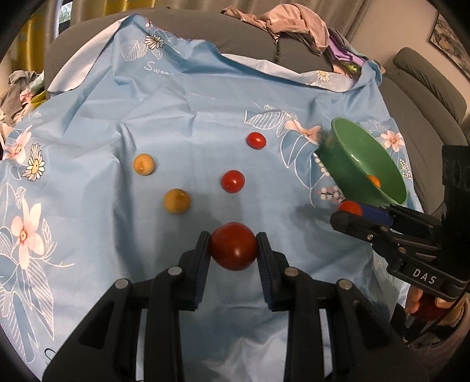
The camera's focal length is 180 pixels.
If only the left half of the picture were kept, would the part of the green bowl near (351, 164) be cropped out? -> Yes
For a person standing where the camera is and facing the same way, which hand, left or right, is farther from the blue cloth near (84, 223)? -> Right
